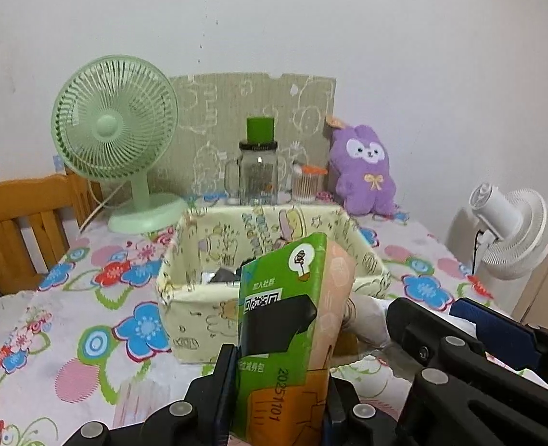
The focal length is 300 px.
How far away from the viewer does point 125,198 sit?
0.651m

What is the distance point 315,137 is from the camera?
0.670 m

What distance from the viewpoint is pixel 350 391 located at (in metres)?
0.079

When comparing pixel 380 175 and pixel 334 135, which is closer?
pixel 380 175

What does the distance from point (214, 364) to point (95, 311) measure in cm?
17.8

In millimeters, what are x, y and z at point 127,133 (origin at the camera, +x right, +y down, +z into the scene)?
(-216, -144, 396)

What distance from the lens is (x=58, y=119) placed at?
363 mm

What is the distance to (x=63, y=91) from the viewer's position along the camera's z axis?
34.5 cm

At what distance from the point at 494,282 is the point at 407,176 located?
2.308 feet

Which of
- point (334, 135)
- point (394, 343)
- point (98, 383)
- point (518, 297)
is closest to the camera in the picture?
point (394, 343)

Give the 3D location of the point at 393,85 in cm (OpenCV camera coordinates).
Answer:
(28.7, -34.8, 63.4)

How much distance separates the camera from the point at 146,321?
302mm

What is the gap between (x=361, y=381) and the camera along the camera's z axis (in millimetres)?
240

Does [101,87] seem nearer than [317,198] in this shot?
Yes

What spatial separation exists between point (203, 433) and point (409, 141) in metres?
0.787

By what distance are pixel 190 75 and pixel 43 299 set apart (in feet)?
1.690

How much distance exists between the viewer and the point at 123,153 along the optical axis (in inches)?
16.22

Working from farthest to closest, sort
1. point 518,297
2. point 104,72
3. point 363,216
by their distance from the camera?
point 518,297
point 363,216
point 104,72

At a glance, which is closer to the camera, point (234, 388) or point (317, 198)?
point (234, 388)

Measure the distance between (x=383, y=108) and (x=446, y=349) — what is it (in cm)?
70.7

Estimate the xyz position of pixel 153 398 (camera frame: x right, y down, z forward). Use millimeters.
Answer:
(-109, 151, 214)

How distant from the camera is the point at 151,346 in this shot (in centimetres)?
27.1

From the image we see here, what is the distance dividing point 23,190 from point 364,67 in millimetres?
877
